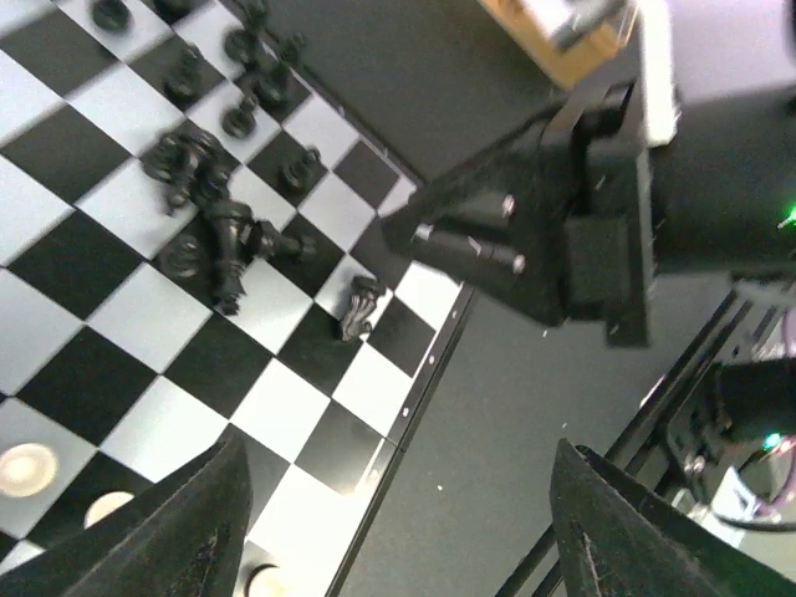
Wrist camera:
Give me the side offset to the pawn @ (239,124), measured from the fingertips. 7.6 cm left
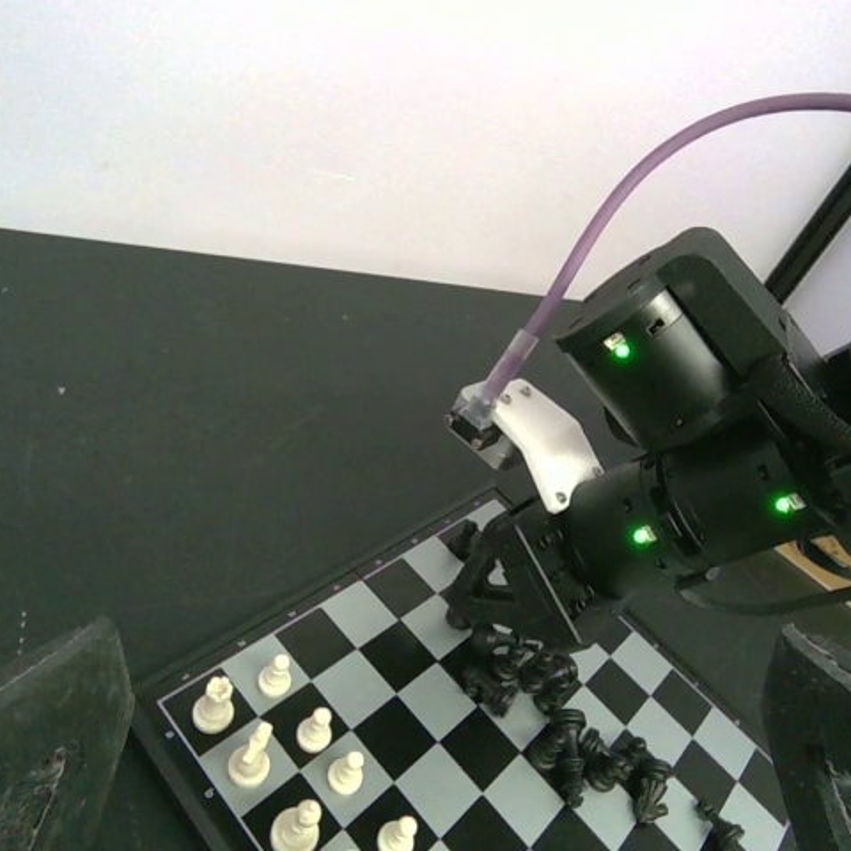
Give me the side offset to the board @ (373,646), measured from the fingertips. 4.2 cm left
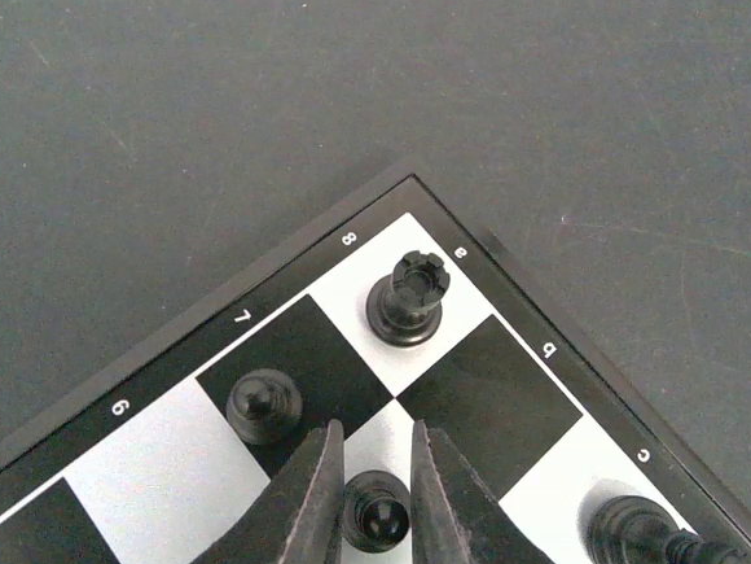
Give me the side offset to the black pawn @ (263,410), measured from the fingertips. 2.1 cm left
